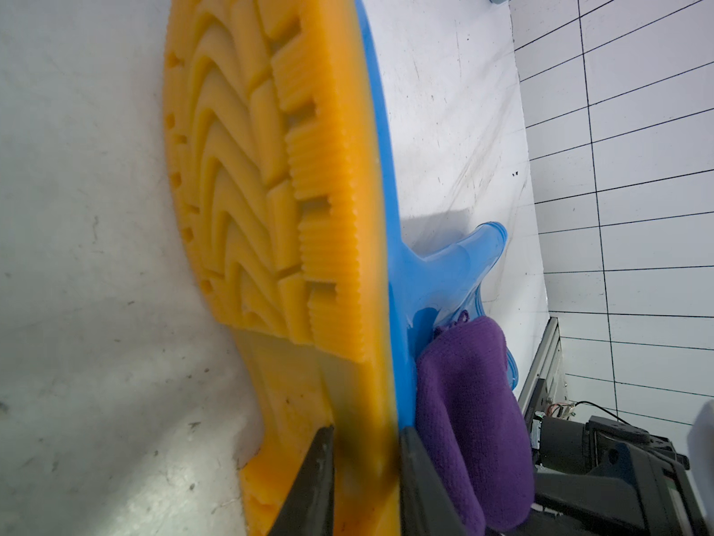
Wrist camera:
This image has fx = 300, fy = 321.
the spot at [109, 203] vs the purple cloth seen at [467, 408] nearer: The spot at [109, 203].
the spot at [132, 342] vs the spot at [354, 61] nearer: The spot at [354, 61].
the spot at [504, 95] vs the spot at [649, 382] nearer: The spot at [504, 95].
